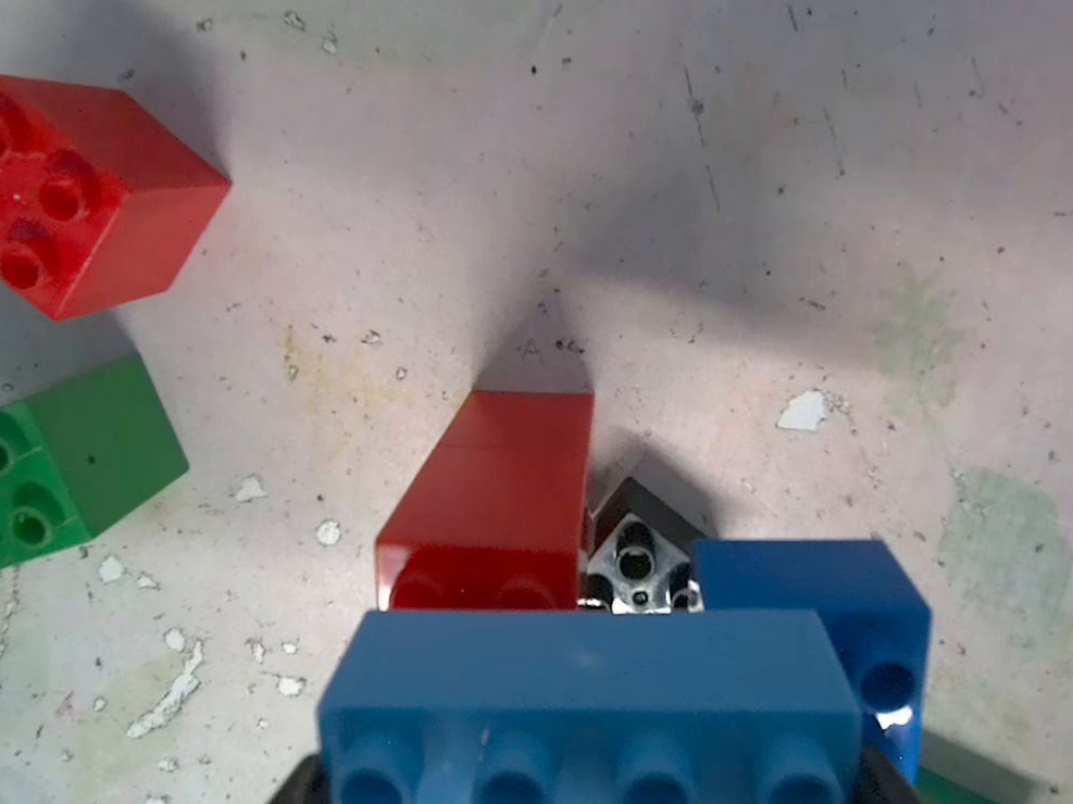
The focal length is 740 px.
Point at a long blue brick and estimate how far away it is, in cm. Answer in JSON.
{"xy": [581, 768], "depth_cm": 7.6}
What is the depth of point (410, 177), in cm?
18.1
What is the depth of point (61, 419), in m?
0.165
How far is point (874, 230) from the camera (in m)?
0.177
